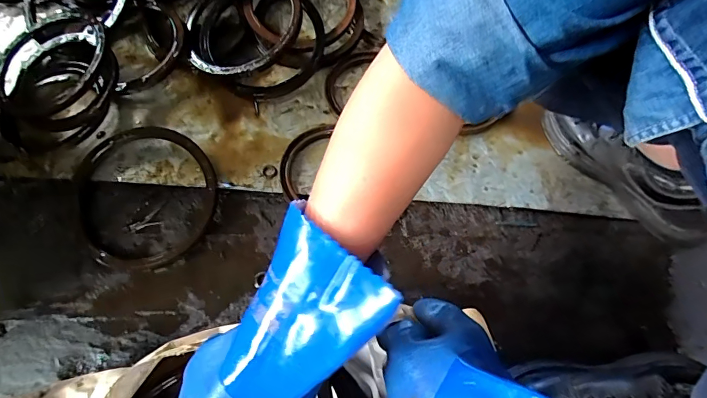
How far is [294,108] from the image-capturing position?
0.633m

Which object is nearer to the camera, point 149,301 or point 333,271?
point 333,271

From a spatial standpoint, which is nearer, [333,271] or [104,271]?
[333,271]

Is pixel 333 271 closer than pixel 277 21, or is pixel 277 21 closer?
pixel 333 271

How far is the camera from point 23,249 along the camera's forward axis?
55.4cm

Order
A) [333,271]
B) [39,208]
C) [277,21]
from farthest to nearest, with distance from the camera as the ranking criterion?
[277,21], [39,208], [333,271]

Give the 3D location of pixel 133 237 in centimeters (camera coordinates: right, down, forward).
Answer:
(-30.2, 5.2, 54.8)

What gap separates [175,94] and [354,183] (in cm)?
47.5

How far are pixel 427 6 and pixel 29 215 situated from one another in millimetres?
610

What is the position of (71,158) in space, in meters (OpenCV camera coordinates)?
(-0.409, -0.059, 0.572)

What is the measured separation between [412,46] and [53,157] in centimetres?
55.6

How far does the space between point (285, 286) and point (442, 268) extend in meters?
0.357

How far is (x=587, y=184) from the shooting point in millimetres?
630

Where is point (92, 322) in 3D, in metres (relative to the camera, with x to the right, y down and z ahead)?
(-0.331, 0.156, 0.505)

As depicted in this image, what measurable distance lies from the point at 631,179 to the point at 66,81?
827 millimetres

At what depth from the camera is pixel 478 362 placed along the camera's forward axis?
0.294 metres

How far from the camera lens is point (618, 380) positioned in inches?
18.00

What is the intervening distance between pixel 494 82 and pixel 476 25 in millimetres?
37

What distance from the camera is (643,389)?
1.416 feet

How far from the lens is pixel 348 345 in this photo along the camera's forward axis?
23.7 centimetres

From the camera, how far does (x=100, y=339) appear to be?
0.499m

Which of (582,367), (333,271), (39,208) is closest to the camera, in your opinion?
(333,271)

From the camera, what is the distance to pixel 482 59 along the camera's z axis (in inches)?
9.75
